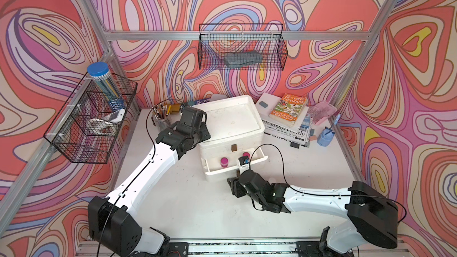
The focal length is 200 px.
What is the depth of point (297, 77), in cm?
111.5
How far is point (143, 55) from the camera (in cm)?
99.8
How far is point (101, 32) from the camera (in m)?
0.87
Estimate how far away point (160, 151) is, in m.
0.52
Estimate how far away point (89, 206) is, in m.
0.41
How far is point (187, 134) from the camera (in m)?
0.59
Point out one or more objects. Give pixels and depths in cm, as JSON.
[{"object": "mesh pencil cup", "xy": [160, 112], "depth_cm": 99.7}, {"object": "newspaper stack", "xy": [302, 137], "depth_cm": 104.1}, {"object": "blue lid pencil tube", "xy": [99, 72], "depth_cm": 70.0}, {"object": "white book with grey patch", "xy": [265, 104], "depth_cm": 111.3}, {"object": "white object in left basket", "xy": [107, 125], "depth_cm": 72.2}, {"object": "blue small cup", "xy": [325, 135], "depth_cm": 100.2}]
